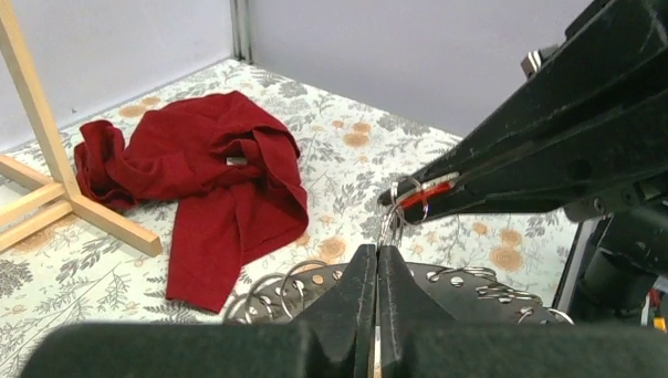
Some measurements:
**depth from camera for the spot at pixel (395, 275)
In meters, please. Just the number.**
0.112

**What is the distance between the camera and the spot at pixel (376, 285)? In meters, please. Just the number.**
0.109

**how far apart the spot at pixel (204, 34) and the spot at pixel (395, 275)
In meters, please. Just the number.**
0.913

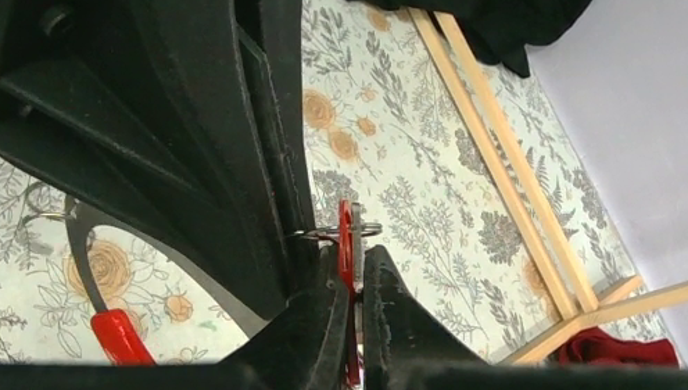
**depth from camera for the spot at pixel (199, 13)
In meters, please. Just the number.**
0.092

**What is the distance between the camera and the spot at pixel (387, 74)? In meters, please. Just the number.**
0.614

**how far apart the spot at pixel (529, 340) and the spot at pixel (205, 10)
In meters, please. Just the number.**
0.548

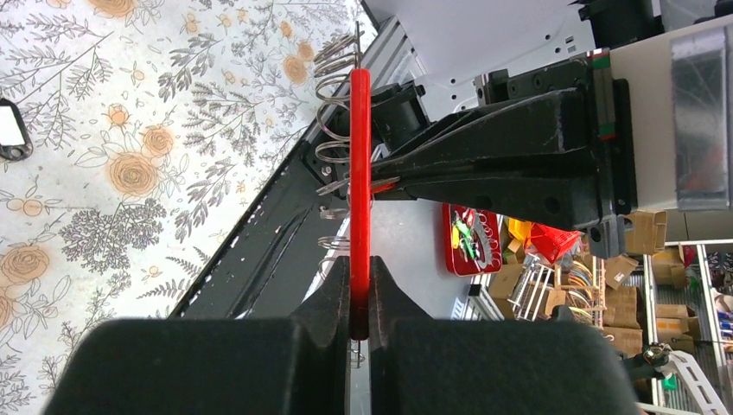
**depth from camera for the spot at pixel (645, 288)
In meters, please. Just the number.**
3.533

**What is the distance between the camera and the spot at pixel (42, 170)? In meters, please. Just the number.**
0.292

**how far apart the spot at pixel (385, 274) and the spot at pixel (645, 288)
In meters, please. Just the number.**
4.386

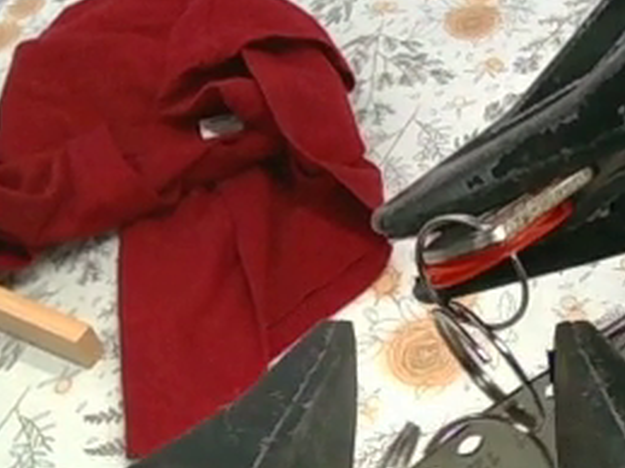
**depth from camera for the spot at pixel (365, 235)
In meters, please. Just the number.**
0.578

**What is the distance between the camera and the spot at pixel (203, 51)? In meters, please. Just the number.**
0.639

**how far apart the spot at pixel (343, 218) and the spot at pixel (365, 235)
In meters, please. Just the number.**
0.017

